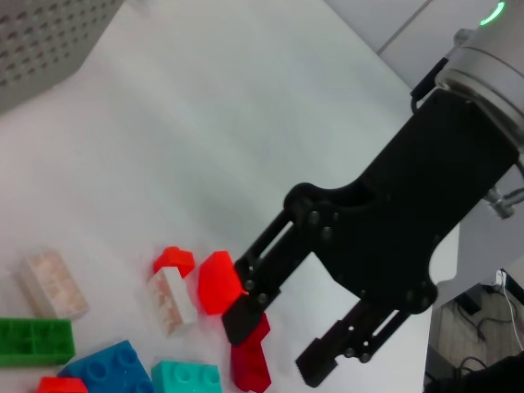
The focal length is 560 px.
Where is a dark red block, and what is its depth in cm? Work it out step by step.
Pixel: (251, 356)
Edge pixels: (230, 354), (263, 354)
Apparent size = 263 - 230 = 33 px
Physical size: about 1.7 cm
Distance from the camera = focal length * physical size / apparent size = 560 * 1.7 / 33 = 28.8 cm
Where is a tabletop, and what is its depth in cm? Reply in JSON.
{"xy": [251, 125], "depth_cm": 45.9}
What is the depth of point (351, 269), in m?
0.234
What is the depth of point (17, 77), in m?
0.263
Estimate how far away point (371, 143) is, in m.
0.614
